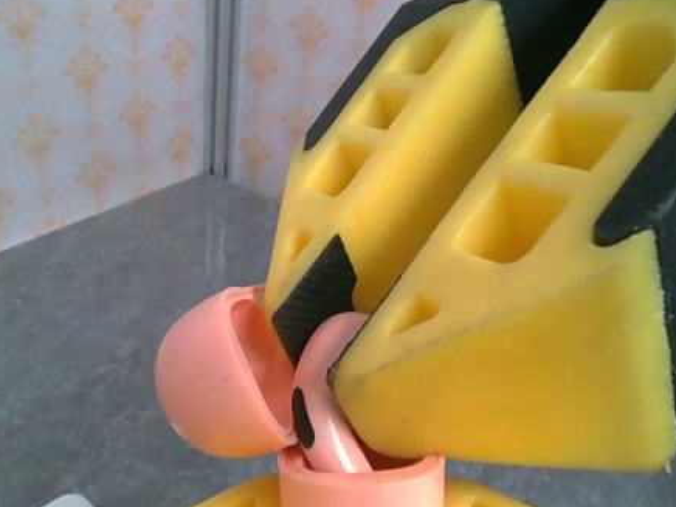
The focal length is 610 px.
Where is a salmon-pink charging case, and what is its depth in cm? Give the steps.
Location: (225, 372)
Opposite edges: (197, 306), (252, 455)
Size in the image = √((252 - 197)² + (455 - 306)²) = 159 px
True size ≈ 1.9 cm
Depth = focal length × true size / size in the image = 610 × 1.9 / 159 = 7.3 cm
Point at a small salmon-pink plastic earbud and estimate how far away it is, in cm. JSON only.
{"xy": [327, 441], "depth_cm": 7.2}
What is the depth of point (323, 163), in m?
0.097
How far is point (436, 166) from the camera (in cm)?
9.1
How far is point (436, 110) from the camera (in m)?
0.089
